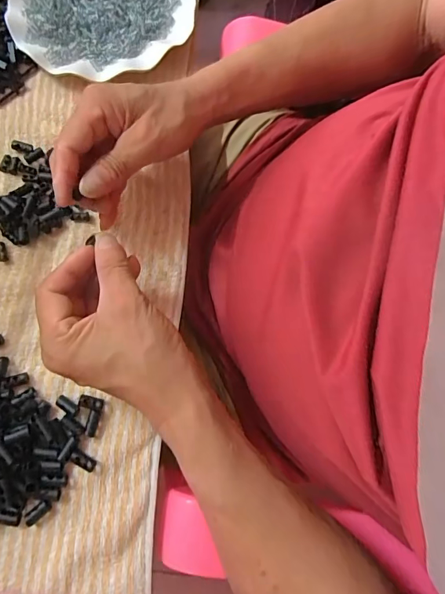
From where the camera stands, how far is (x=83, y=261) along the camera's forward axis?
0.267 metres

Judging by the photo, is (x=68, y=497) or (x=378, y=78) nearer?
(x=68, y=497)

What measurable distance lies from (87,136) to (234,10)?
101.1cm

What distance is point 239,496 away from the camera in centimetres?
24.4

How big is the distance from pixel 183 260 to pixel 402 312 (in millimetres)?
180

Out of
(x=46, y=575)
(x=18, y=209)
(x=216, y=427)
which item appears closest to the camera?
(x=216, y=427)

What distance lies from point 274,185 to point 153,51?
203mm

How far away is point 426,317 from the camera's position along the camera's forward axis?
0.220m

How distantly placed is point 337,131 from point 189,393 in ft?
0.669

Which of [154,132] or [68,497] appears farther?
[68,497]

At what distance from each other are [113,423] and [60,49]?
34.3cm

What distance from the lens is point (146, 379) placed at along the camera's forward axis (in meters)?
0.246

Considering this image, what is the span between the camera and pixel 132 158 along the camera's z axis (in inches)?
10.86

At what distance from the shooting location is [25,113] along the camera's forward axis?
1.167ft

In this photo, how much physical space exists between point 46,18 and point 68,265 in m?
0.277

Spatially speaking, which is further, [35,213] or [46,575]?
[35,213]

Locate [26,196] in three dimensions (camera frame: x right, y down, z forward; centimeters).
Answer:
(-17.4, -9.1, 33.1)

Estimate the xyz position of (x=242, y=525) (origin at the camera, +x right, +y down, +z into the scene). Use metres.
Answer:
(0.008, 0.124, 0.248)

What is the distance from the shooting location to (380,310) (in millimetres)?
233

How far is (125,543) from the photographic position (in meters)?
0.302

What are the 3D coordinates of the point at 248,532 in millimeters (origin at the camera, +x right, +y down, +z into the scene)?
(11, 128, 249)

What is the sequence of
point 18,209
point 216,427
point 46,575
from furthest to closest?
1. point 18,209
2. point 46,575
3. point 216,427

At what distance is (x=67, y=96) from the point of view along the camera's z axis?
1.196 ft
